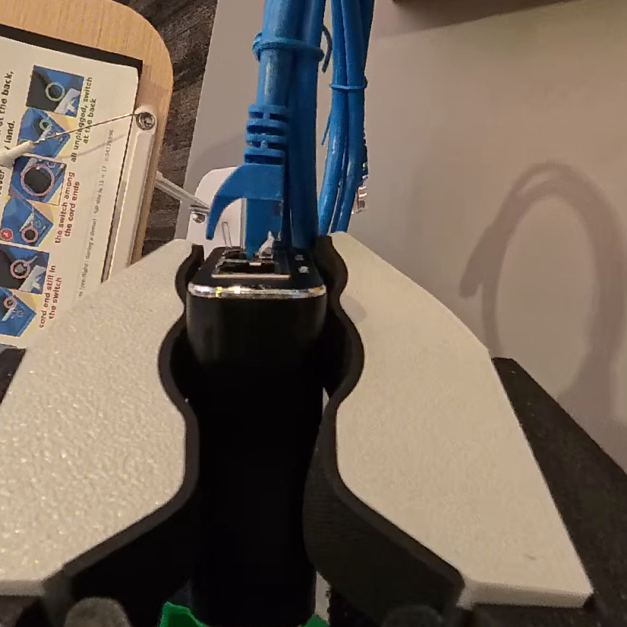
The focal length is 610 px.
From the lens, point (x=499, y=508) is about 7.4 cm away.
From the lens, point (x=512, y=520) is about 7.3 cm away.
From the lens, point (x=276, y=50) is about 11.0 cm away.
